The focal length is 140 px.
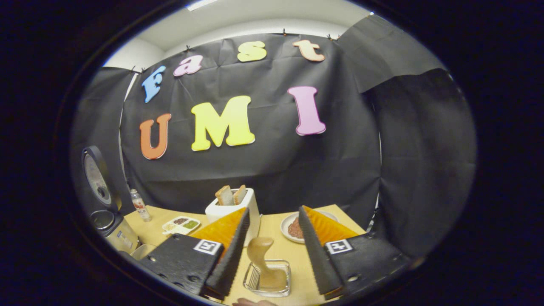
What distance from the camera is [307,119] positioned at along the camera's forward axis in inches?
26.96

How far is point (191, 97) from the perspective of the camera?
0.675 metres

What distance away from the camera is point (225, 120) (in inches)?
27.34

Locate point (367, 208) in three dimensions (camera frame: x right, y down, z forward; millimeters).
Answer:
(658, 419, 714)

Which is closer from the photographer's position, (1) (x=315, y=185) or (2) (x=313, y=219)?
(2) (x=313, y=219)

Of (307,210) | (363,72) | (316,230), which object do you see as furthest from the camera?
(363,72)

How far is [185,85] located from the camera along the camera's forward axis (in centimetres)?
66.0

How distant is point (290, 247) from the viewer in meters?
0.342

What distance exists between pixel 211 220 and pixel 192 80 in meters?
0.926

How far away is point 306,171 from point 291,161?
0.104m

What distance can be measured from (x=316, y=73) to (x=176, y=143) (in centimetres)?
98.1

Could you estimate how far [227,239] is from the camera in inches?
3.01

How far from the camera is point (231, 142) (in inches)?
27.48

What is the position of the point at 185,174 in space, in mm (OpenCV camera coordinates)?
(-504, 126, 672)

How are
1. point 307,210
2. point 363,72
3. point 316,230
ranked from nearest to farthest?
point 316,230, point 307,210, point 363,72

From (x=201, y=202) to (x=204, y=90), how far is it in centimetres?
77.2

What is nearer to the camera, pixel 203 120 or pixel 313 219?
pixel 313 219

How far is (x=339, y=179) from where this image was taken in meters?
0.705

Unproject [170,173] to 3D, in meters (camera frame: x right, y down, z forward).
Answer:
(-0.623, 0.123, 0.657)

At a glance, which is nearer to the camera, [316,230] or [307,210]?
[316,230]

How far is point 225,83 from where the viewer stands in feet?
2.265

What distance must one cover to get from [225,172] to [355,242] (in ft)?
2.317

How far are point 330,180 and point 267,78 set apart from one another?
0.769 metres
